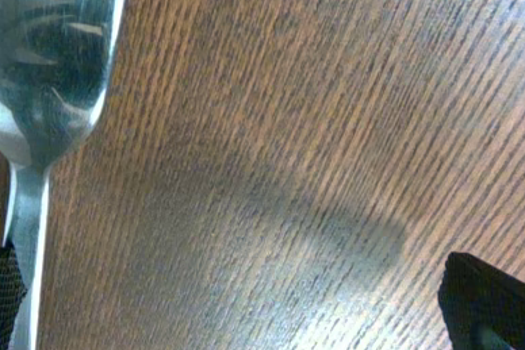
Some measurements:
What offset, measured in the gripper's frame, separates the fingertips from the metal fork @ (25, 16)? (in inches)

Left: 1.4 in, then up: 2.1 in, then forward: 0.3 in

